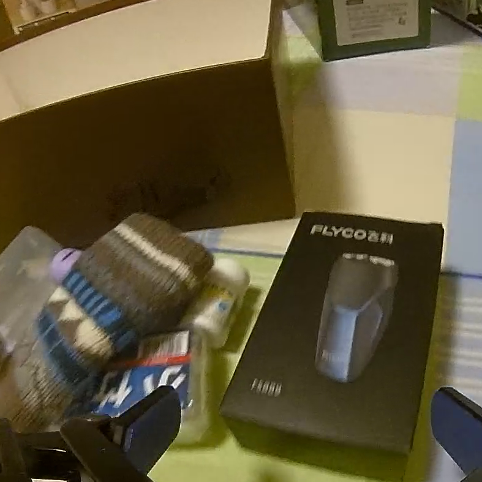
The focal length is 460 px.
How wide does the hand have to open to take the black shaver box at 335,356 (inches)? Reply in plain English.
The black shaver box at 335,356: about 3.1 inches.
Find the distance between the brown box at 144,101 and the bottle at 209,314. Report lengths in inches. Reply in plain English.
It comes to 4.9 inches.
